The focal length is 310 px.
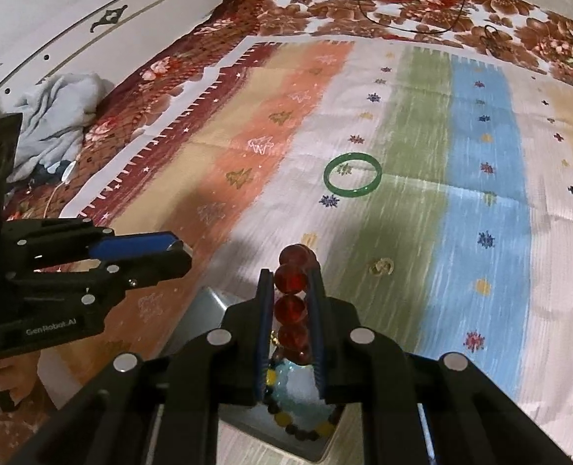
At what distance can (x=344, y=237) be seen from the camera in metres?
0.325

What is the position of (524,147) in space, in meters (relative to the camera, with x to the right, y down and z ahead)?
(0.355, -0.118, 0.336)

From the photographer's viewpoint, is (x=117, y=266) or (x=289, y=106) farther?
(x=289, y=106)

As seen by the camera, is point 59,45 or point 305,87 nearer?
point 305,87

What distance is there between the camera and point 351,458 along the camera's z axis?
0.197m

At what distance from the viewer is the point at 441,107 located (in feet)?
1.373

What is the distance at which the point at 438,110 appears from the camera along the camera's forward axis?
414 millimetres

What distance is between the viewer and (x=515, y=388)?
190 millimetres

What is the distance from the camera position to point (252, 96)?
523 millimetres

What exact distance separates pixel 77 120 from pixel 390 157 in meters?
0.626

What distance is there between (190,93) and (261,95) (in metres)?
0.178

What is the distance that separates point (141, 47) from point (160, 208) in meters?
0.707

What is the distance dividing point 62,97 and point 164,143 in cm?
33.0

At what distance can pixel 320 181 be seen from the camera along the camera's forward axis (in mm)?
375

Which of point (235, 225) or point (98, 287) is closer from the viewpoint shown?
point (98, 287)

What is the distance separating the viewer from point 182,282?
320mm

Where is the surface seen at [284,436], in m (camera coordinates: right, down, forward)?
(-0.003, 0.175, 0.217)

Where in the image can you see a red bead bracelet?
(292,306)
